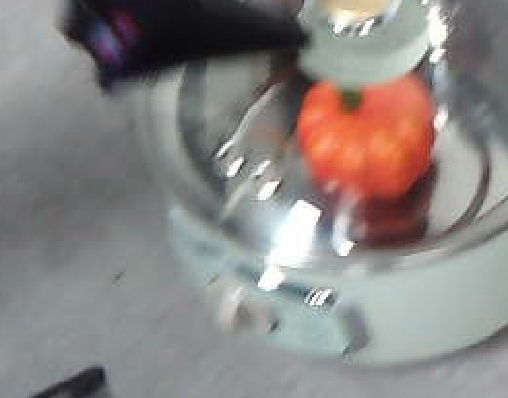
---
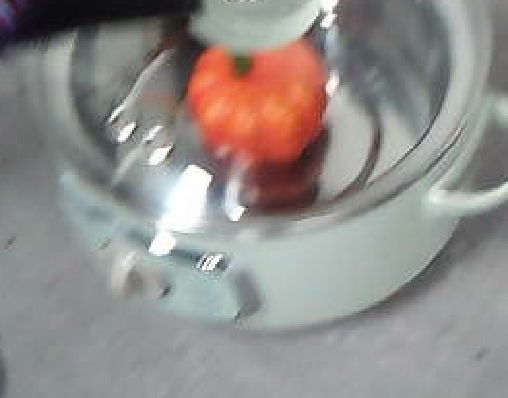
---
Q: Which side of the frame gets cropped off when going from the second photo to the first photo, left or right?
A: Right.
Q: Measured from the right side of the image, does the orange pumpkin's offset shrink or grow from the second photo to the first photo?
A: Shrink.
